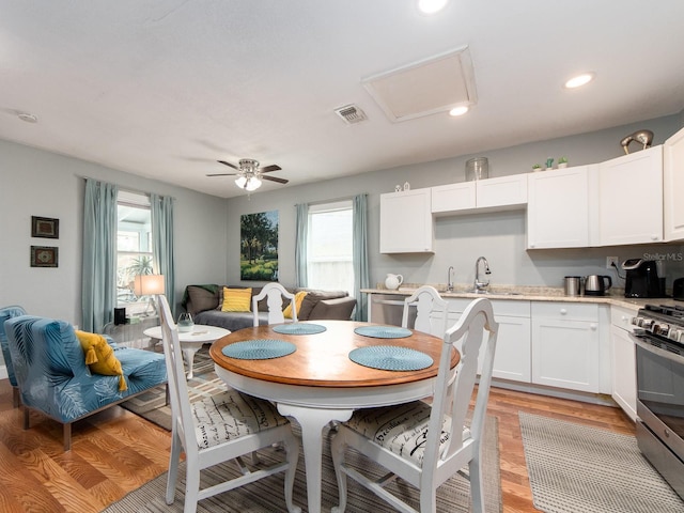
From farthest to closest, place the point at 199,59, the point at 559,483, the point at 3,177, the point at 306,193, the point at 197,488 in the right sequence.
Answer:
1. the point at 306,193
2. the point at 3,177
3. the point at 199,59
4. the point at 559,483
5. the point at 197,488

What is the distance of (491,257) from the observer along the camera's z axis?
3594mm

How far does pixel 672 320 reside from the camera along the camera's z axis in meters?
1.67

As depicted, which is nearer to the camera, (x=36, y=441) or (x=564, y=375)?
(x=36, y=441)

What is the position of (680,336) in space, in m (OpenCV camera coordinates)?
(1.75, 0.41, 1.57)

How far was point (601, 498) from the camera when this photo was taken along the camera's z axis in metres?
1.58

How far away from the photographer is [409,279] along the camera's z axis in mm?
4113

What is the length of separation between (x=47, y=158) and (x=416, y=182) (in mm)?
4559

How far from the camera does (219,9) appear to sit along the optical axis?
1.66m

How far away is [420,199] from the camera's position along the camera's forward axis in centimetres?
372

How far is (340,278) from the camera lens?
15.6 ft

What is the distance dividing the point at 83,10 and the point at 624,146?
4158 mm

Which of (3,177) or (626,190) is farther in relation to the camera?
(3,177)

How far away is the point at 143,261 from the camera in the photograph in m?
4.61

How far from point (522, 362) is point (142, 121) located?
429cm

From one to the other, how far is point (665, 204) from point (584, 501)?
2309 mm

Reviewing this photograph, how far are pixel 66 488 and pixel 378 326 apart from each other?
199cm

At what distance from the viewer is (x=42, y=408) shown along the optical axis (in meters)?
2.08

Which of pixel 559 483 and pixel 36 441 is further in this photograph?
pixel 36 441

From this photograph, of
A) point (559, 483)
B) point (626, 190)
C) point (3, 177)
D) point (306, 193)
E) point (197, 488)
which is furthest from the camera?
point (306, 193)

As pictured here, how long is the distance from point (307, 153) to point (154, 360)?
2697 mm

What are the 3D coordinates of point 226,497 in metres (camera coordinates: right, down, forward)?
(-0.61, 1.26, 1.59)

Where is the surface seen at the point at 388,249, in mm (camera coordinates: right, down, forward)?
(605, -90, 3947)
